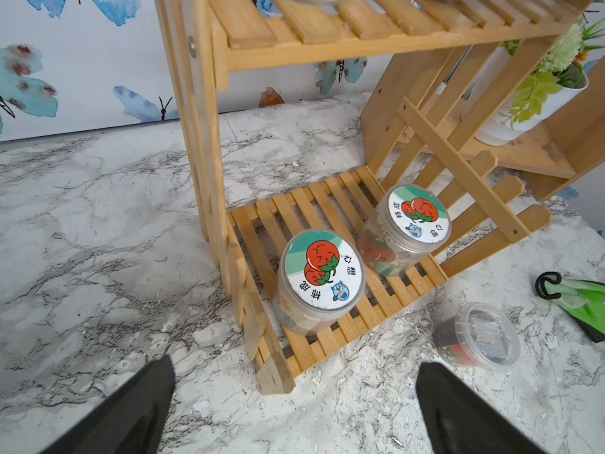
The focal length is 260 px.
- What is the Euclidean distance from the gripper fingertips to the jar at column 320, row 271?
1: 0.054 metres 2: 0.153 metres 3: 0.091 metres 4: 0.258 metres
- 2
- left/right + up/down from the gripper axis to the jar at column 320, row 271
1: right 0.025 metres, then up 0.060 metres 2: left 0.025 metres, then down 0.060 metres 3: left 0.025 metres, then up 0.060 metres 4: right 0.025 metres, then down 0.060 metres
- 4
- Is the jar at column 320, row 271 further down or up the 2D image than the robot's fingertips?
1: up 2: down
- 1
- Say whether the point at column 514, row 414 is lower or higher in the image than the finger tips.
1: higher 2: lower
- 2
